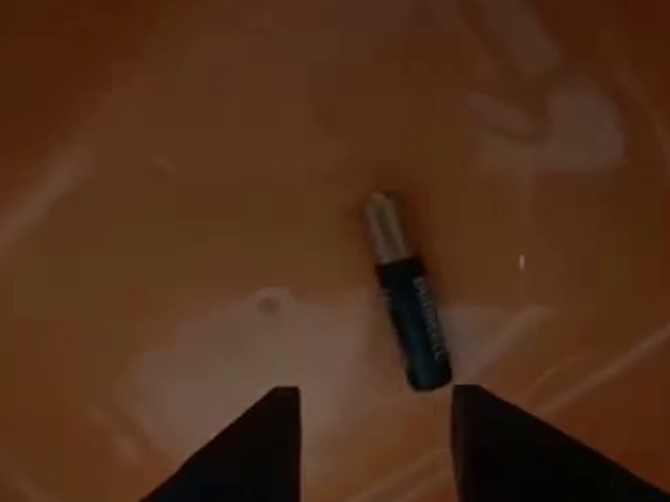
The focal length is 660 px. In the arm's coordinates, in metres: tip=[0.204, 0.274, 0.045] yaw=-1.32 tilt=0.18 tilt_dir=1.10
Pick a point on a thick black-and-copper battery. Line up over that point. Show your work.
Thick black-and-copper battery: at (401, 272)
Going straight down, the gripper lands at: (380, 344)
Offset right in the picture ~ 0.004 m
Offset up in the picture ~ 0.017 m
Picture right, in the arm's axes = (cos(yaw), sin(yaw)) = (cos(-1.32), sin(-1.32)) = (0.248, -0.969)
Picture up, in the arm's axes = (-sin(yaw), cos(yaw)) = (0.969, 0.248)
Move = offset right * picture right + offset up * picture up = 0.004 * (0.248, -0.969) + 0.017 * (0.969, 0.248) = (0.017, 0.000) m
Goal = tip + move = (0.204, 0.274) + (0.017, 0.000) = (0.221, 0.274) m
Distance to move = sqrt(0.017**2 + 0.000**2) = 0.017 m
Already lined up (within 0.02 m)? 0.017 < 0.02, so yes
